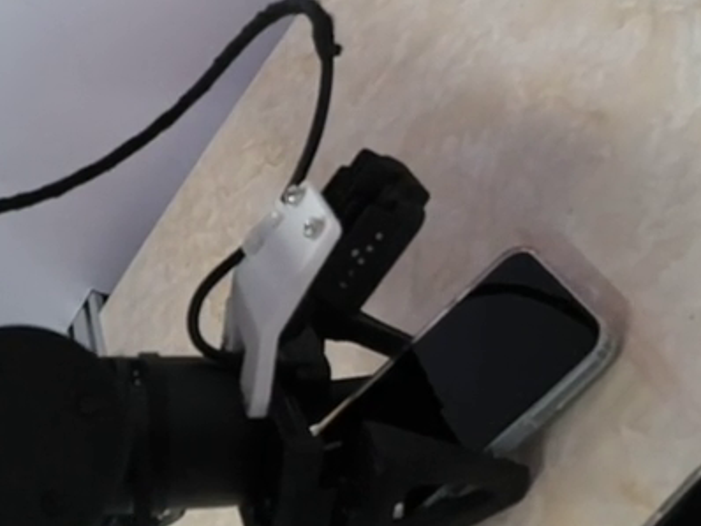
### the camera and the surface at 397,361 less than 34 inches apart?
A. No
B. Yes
B

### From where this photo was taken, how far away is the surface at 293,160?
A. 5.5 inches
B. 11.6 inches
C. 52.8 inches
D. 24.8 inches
D

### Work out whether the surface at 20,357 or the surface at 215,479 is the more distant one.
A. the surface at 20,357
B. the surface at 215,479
B

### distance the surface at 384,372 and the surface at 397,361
0.3 inches

